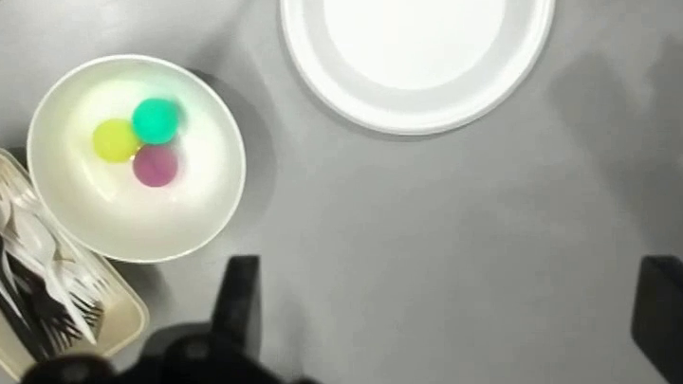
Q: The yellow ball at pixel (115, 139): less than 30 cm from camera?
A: No.
